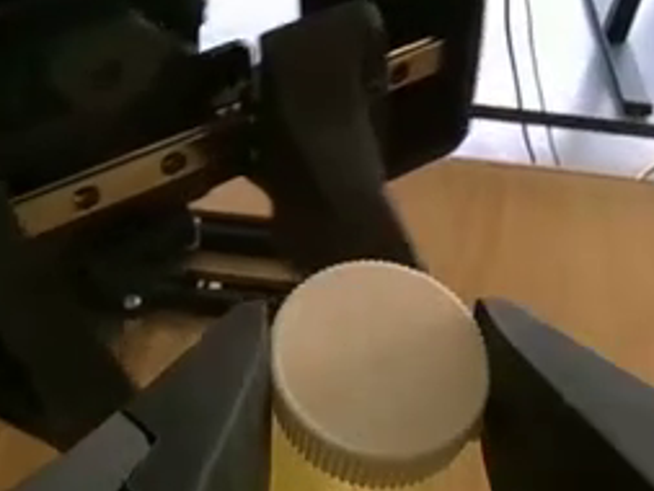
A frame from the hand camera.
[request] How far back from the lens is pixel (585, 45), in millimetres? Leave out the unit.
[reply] 2484
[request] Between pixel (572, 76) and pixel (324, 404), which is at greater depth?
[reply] pixel (572, 76)
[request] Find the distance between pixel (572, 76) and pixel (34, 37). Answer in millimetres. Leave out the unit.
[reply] 2365
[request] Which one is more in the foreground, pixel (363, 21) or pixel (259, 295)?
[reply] pixel (363, 21)
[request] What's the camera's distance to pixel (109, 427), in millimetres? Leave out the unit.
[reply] 71
